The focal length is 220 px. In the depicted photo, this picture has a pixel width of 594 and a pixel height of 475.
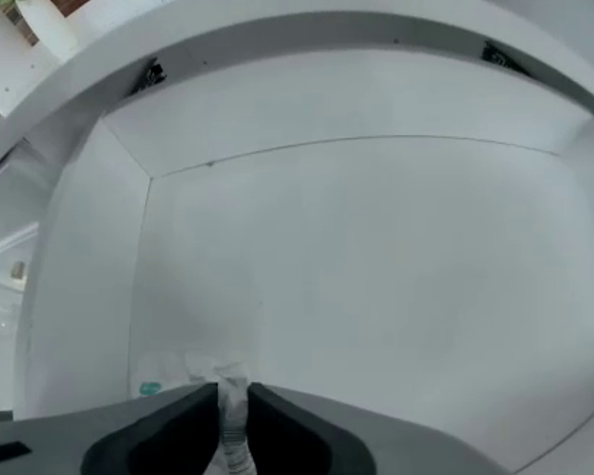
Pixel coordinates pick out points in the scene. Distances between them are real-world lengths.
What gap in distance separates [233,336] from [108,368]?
92 mm

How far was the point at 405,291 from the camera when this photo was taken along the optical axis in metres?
0.139

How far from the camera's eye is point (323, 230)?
0.520 feet

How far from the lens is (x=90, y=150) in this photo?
113 mm

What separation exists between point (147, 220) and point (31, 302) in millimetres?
121

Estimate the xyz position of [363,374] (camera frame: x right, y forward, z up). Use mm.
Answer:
(43, 115, -77)

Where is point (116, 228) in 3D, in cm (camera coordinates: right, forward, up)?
(-13.5, 13.2, 1.2)

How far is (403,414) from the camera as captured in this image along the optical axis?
10.4 cm

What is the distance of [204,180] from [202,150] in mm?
27

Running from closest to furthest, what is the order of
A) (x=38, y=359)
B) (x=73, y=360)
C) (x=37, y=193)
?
(x=38, y=359)
(x=73, y=360)
(x=37, y=193)

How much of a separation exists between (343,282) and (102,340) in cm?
16.5

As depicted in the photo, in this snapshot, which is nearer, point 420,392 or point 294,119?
point 420,392

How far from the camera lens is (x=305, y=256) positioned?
14.9 centimetres

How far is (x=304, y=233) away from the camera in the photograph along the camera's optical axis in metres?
0.158

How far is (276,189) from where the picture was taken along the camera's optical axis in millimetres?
176

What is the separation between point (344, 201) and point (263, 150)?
0.084 meters

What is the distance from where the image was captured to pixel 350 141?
0.197 m

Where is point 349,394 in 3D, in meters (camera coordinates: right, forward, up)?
(0.035, 0.110, -0.087)

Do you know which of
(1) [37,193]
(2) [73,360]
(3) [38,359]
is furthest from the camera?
(1) [37,193]

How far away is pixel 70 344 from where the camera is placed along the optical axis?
7.0 centimetres

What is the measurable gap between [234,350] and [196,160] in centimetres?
16.5

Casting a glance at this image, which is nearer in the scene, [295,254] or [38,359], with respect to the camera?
[38,359]
